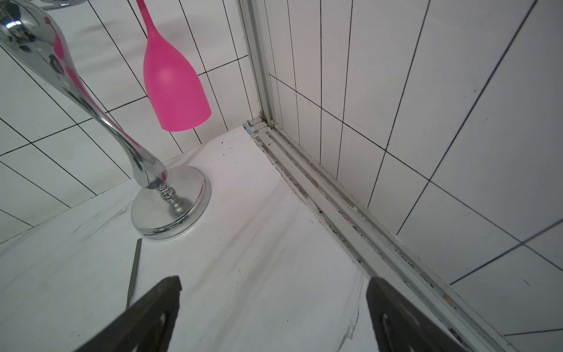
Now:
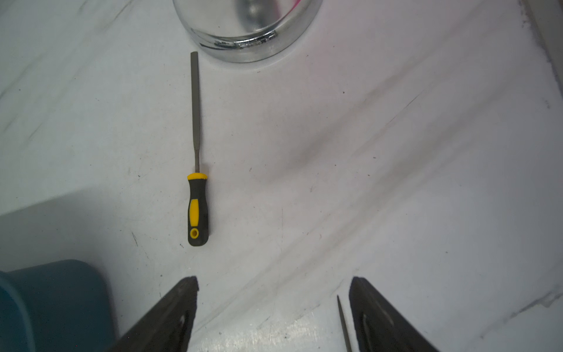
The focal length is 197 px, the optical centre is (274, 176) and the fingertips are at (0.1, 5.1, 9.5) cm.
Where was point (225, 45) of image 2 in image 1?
[159, 231]
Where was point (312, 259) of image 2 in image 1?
out of view
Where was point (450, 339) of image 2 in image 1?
out of view
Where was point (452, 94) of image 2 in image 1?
[272, 227]
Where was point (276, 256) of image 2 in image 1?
out of view
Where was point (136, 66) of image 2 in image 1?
[99, 256]
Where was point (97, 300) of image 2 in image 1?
out of view
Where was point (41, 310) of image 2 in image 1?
out of view
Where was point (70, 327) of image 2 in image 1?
out of view
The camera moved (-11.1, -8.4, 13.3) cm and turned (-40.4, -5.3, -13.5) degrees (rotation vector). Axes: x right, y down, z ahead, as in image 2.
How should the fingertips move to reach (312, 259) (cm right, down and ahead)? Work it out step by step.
In image 1: out of view, so can't triangulate
Depth ≈ 17.1 cm
Right of the camera ≈ 3.3 cm
Down from the camera ≈ 6.7 cm
Offset = (right, down, depth) - fingertips = (3.3, 6.7, 17.1) - (0.1, 5.1, 9.5) = (3.2, 1.6, 7.6) cm
Would closing now pinch that exact spot? no
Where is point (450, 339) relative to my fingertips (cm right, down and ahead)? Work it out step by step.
In image 1: out of view, so can't triangulate
Depth ≈ 15.1 cm
Right of the camera ≈ 13.5 cm
Down from the camera ≈ 11.7 cm
Offset = (right, down, depth) - fingertips = (13.5, 11.7, 15.1) - (0.1, 5.1, 9.5) = (13.4, 6.6, 5.6) cm
Would closing now pinch that exact spot? no
